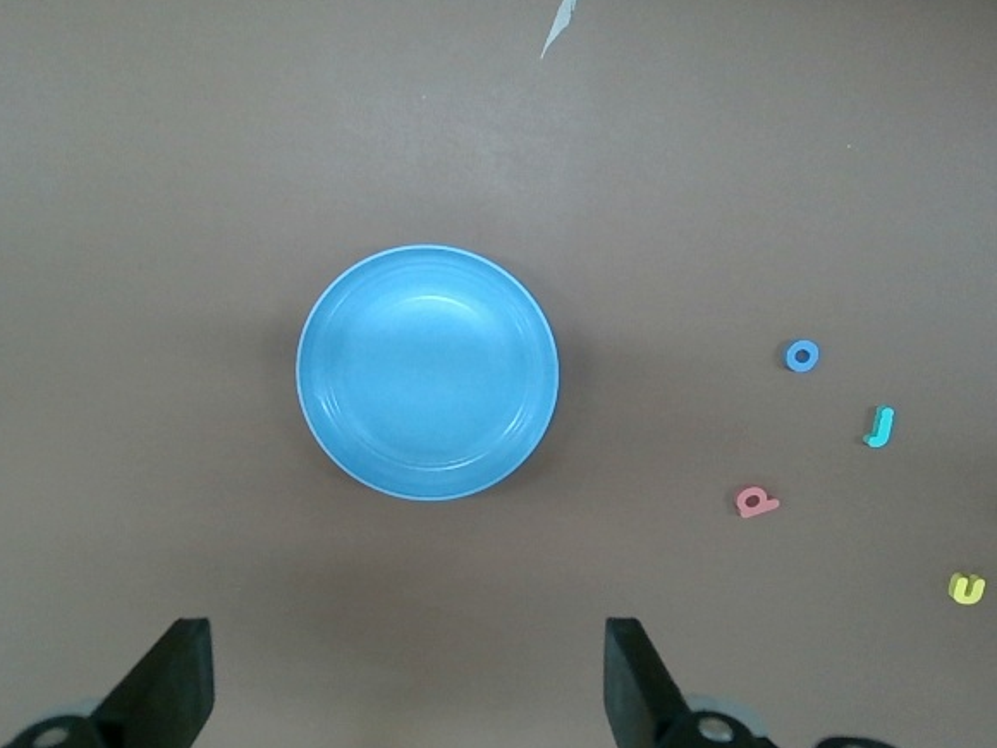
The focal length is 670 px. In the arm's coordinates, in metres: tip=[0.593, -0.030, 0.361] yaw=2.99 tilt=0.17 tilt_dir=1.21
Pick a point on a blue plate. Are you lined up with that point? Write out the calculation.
Blue plate: at (425, 351)
Going straight down, the gripper lands at: (455, 342)
Gap right in the picture ≈ -0.023 m
Gap up in the picture ≈ -0.008 m
Picture right, in the arm's axes = (cos(yaw), sin(yaw)) = (cos(2.99), sin(2.99)) = (-0.989, 0.151)
Picture up, in the arm's axes = (-sin(yaw), cos(yaw)) = (-0.151, -0.989)
Move = gap right × picture right + gap up × picture up = -0.023 × (-0.989, 0.151) + (-0.008) × (-0.151, -0.989) = (0.024, 0.004) m
Goal = tip + move = (0.593, -0.030) + (0.024, 0.004) = (0.617, -0.026) m
Distance to move = √(0.024² + 0.004²) = 0.024 m
Lined up (within 0.02 m)? 0.024 ≥ 0.02, so no
